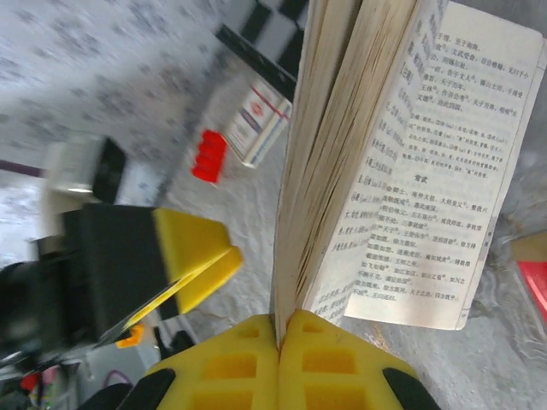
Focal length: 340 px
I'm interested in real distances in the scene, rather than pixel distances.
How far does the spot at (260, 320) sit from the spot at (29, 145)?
18.2 inches
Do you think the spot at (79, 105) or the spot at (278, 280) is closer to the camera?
the spot at (278, 280)
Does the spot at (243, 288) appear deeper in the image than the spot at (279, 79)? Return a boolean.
true
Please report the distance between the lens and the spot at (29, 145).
16.4 inches
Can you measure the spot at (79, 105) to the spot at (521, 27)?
18.2 inches
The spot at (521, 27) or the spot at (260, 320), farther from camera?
the spot at (521, 27)
